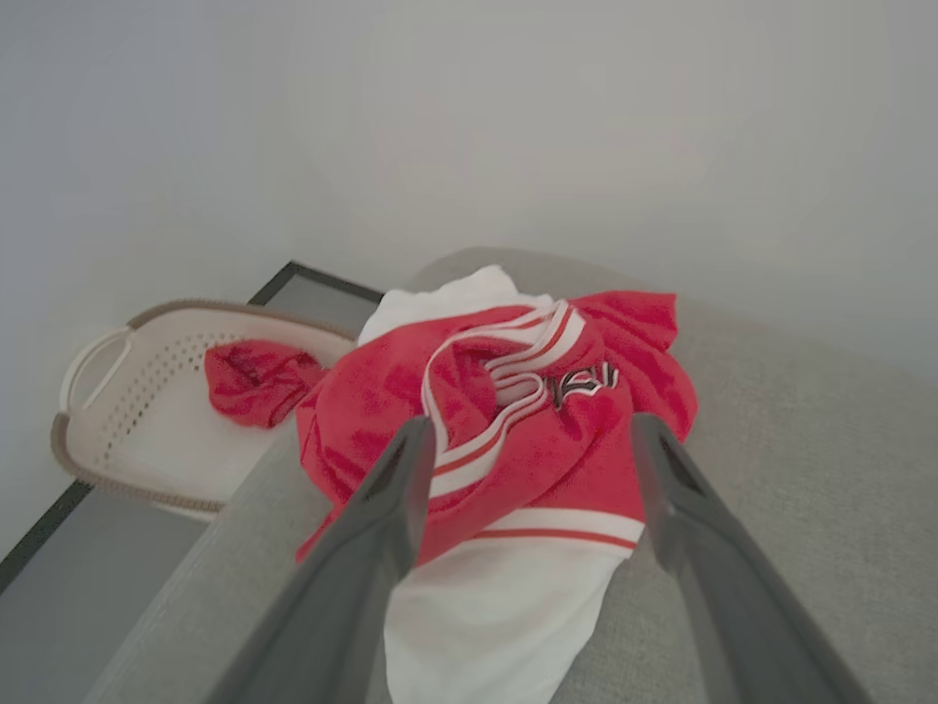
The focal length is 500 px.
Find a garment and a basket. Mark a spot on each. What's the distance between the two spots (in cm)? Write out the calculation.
Garment: at (262, 373), depth ≈ 60.2 cm
Basket: at (146, 444), depth ≈ 56.6 cm
Offset across the image ≈ 14.7 cm
Depth offset = 60.2 − 56.6 = 3.6 cm
Total distance = √(offset across the image² + depth offset²) = √(14.7² + 3.6²) = 15.1 cm
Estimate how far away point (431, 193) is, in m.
0.586
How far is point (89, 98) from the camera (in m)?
0.453
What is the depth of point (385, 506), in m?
0.080
